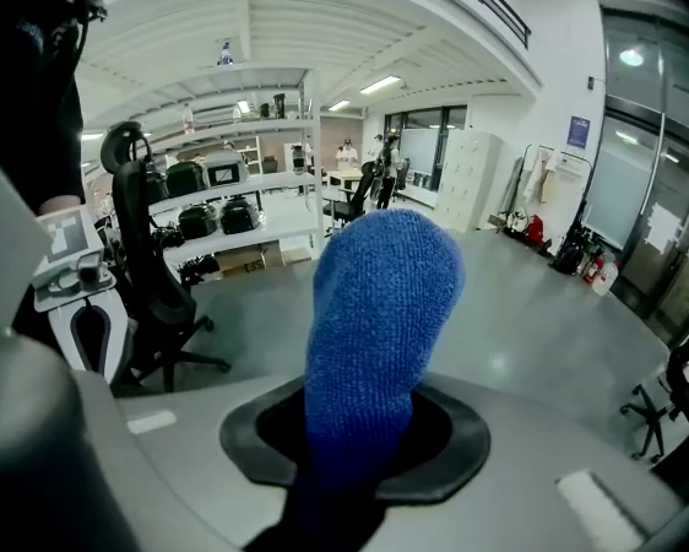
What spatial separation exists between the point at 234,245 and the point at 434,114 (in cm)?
525.6

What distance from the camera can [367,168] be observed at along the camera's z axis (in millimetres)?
1967

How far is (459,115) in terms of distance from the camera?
2.844 m

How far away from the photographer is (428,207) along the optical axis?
13.947ft

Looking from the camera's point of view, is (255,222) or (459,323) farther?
(255,222)

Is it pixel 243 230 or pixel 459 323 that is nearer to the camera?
pixel 459 323

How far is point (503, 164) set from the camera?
222.9 centimetres

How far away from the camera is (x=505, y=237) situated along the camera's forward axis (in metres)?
2.351

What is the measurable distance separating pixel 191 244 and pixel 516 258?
3618 mm

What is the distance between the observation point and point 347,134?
17.638ft

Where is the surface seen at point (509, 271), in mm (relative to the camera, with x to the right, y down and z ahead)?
(1847, -43, 1640)

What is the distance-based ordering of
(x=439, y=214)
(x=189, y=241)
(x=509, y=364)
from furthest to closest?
(x=439, y=214) > (x=189, y=241) > (x=509, y=364)

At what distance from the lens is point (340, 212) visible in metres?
2.248

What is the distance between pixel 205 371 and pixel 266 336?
41.3cm

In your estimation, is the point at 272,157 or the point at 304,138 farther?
the point at 272,157

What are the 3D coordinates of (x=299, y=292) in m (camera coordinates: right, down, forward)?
(-0.343, 0.127, 1.406)

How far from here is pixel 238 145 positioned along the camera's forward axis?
4.710 meters

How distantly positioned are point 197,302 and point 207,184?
0.908 m

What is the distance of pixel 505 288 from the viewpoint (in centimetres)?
142.2

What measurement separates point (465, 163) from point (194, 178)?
12.625ft

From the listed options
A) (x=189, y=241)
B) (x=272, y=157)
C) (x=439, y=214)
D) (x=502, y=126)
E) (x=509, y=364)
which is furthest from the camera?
(x=272, y=157)

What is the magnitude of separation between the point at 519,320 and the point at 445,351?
0.795 m

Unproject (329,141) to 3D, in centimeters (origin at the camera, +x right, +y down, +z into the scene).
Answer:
(-56.5, -444.6, 536.0)
